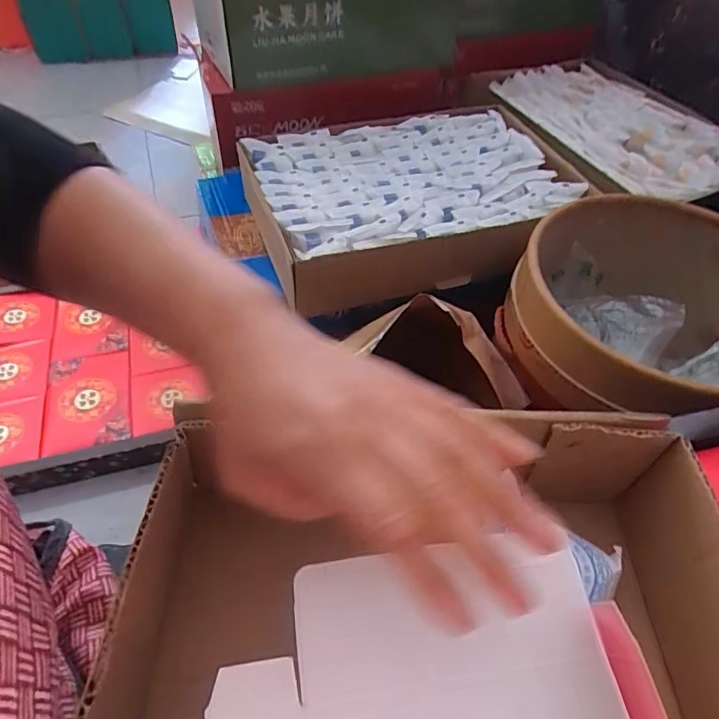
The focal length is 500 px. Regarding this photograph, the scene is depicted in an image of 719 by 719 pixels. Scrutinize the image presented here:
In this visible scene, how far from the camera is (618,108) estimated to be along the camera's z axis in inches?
37.31

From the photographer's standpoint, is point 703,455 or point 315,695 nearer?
point 315,695

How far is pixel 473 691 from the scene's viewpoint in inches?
8.27

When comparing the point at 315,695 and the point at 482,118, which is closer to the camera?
the point at 315,695

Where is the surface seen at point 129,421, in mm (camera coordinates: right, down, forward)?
(-362, 98, 795)

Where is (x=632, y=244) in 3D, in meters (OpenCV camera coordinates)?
(0.367, -0.154, 0.677)

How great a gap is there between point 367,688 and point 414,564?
8.0 cm

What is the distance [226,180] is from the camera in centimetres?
84.2

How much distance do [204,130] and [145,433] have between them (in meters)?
1.133

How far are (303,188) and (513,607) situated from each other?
2.117ft

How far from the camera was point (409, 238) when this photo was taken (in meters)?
0.622

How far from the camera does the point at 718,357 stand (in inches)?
21.98

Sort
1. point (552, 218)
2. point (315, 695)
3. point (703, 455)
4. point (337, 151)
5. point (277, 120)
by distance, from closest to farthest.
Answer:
point (315, 695), point (703, 455), point (552, 218), point (337, 151), point (277, 120)

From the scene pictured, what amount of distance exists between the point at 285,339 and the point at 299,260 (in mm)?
403

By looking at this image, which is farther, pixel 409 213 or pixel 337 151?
pixel 337 151

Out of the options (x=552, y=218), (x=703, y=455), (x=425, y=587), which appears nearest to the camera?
(x=425, y=587)

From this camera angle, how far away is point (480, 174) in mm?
763

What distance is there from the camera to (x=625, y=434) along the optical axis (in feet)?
0.960

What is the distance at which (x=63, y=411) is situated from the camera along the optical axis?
0.804 metres

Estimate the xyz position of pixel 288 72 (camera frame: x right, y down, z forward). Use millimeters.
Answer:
(-118, -474, 833)

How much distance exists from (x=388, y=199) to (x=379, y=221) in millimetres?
69

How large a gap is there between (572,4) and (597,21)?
11.9cm

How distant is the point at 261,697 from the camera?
8.19 inches
